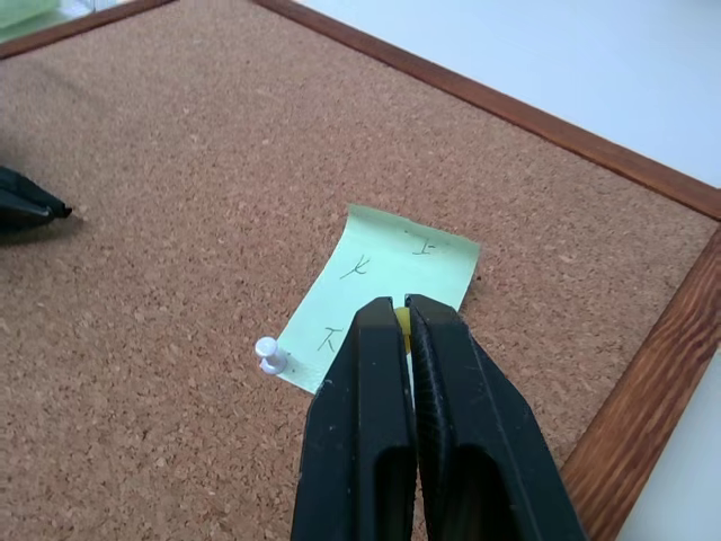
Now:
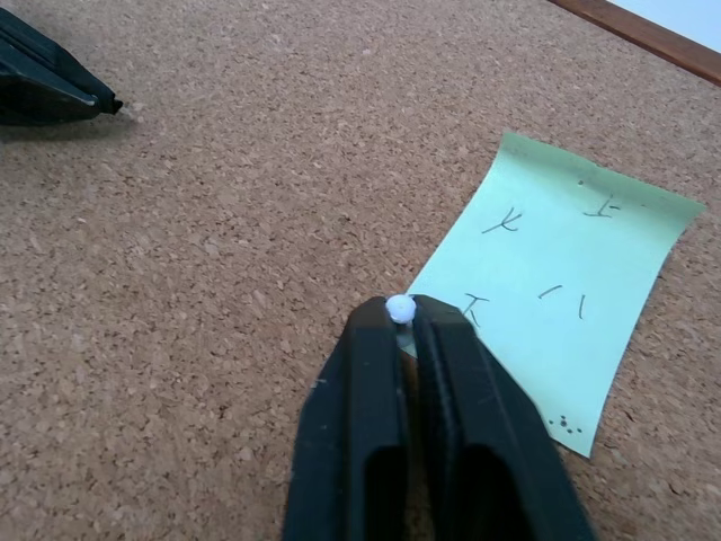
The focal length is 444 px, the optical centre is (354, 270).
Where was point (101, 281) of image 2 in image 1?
[56, 349]
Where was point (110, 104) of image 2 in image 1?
[62, 211]
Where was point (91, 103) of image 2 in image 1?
[46, 213]
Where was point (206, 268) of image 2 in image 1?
[135, 331]
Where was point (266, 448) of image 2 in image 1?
[176, 457]
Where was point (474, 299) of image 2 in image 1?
[331, 331]
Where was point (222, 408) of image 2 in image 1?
[144, 432]
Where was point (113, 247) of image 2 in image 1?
[65, 323]
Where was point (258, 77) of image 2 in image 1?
[178, 173]
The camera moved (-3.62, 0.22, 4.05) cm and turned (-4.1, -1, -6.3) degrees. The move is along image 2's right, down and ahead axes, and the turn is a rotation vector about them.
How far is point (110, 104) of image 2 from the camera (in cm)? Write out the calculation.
Same point in image 1: (62, 211)
Lens distortion: small
Corrected for the turn = (62, 211) rotated by (4.1, 1, 6.3) degrees = (79, 148)
Shift in y = 148 - 104 = 44 px
Pixels from centre = 148 - 270 = -122 px
Depth = (focal length * move down - pixels from centre * move ahead) / shift = (444 * 0.22 - (-122) * 4.05) / 44 = (97.68 - (-494.1)) / 44 = 591.78 / 44 = 13.4 cm
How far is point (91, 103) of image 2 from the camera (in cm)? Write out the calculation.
Same point in image 1: (46, 213)
Lens distortion: small
Corrected for the turn = (46, 213) rotated by (4.1, 1, 6.3) degrees = (63, 148)
Shift in y = 148 - 103 = 45 px
Pixels from centre = 148 - 270 = -122 px
Depth = (focal length * move down - pixels from centre * move ahead) / shift = (444 * 0.22 - (-122) * 4.05) / 45 = (97.68 - (-494.1)) / 45 = 591.78 / 45 = 13.2 cm
